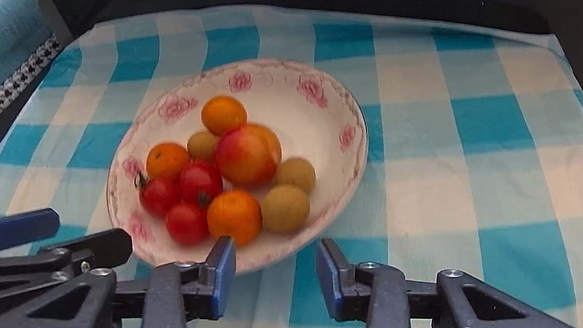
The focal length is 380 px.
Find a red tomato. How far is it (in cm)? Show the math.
Pixel: (187, 223)
Edge pixels: (184, 202), (189, 245)
Span in pixels = sqrt((189 - 184)^2 + (245 - 202)^2) = 43 px
True span: about 2.7 cm
Depth = focal length * true span / span in pixels = 380 * 2.7 / 43 = 23.9 cm
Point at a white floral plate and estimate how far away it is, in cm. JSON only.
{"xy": [317, 122], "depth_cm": 27.9}
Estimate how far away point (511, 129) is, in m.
0.241
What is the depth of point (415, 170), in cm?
24.7
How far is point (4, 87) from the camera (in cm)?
37.6
